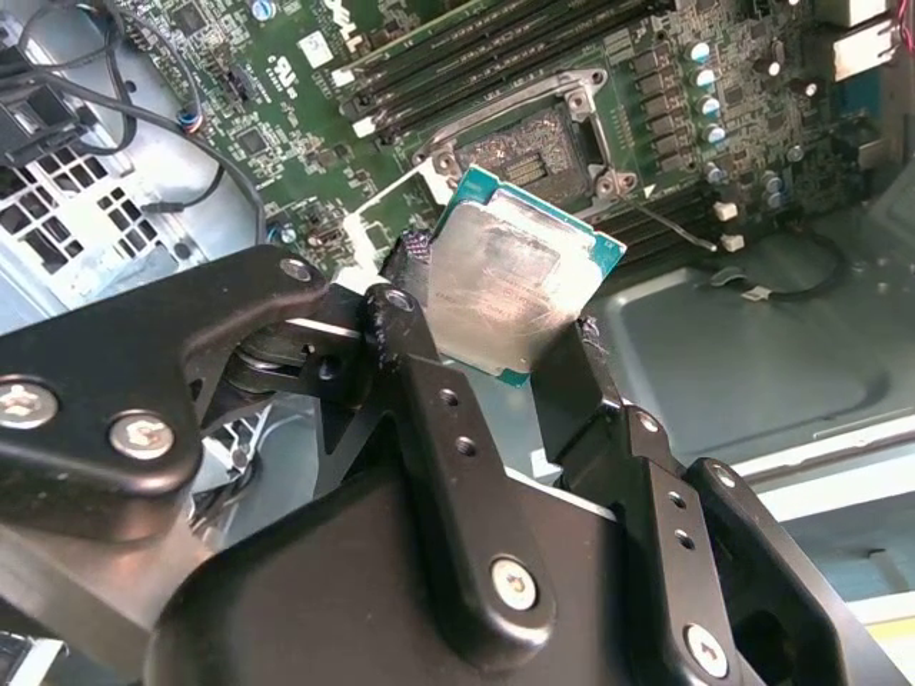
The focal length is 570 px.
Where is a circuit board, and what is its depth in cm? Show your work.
Pixel: (681, 107)
Endpoints: (205, 136), (832, 136)
Apparent size = 832 − 205 = 627 px
Actual size ≈ 31.7 cm
Depth = focal length × actual size / apparent size = 570 × 31.7 / 627 = 28.8 cm
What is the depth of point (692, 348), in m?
0.284
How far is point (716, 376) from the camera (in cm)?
26.3
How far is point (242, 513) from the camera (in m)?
0.335
